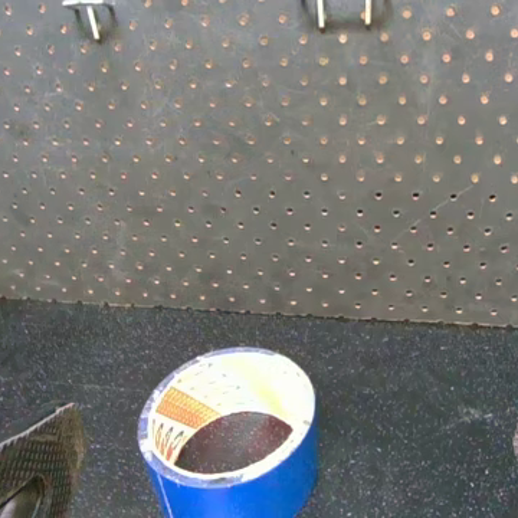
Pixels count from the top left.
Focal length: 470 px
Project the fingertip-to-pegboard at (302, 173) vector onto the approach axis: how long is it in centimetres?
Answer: Around 25.5 cm.
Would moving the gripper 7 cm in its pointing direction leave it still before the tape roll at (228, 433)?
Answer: Yes.
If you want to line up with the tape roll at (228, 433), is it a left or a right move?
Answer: Left.
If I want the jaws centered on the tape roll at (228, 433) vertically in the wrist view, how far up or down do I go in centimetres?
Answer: Down 15.6 cm.
